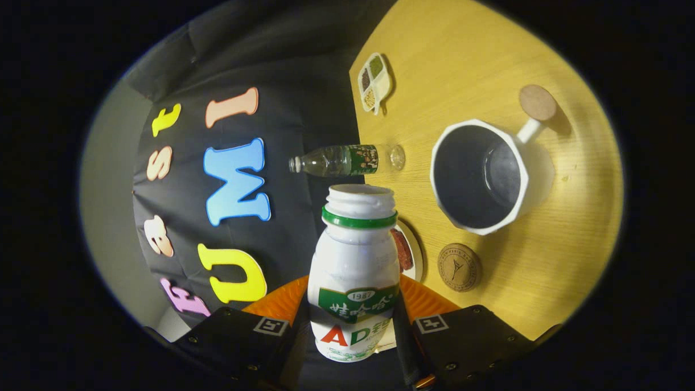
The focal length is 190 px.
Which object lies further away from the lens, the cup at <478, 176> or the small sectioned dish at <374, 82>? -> the small sectioned dish
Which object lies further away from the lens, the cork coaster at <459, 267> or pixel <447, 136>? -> the cork coaster at <459, 267>
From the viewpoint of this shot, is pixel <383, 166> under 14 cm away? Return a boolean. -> false
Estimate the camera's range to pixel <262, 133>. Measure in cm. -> 61.1 cm
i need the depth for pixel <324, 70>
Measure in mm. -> 640 mm
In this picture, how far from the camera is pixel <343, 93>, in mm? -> 655 mm
